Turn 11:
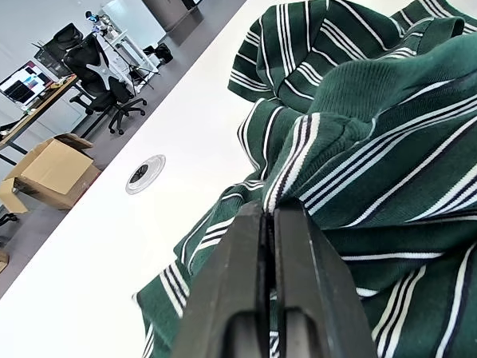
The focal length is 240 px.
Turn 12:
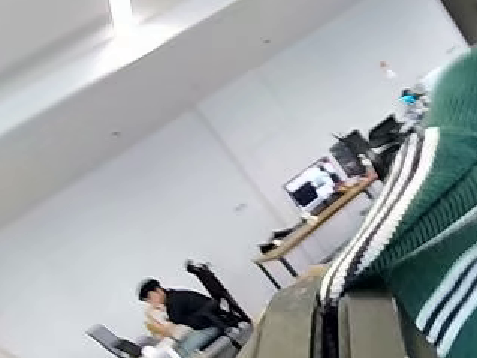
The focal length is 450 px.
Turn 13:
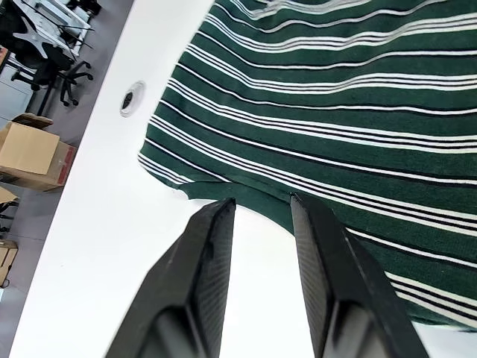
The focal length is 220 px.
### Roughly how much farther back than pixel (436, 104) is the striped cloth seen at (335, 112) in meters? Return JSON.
{"value_m": 0.032}

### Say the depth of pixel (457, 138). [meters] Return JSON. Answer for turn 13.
{"value_m": 0.130}

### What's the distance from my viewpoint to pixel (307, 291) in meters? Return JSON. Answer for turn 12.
{"value_m": 0.082}

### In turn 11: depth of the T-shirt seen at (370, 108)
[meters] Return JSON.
{"value_m": 0.081}

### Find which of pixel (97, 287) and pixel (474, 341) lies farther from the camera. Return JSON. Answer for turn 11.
{"value": "pixel (97, 287)"}

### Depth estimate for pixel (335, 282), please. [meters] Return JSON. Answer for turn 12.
{"value_m": 0.080}

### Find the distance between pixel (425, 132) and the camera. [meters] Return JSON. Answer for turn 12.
{"value_m": 0.088}

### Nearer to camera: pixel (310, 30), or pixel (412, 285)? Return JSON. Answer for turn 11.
{"value": "pixel (412, 285)"}

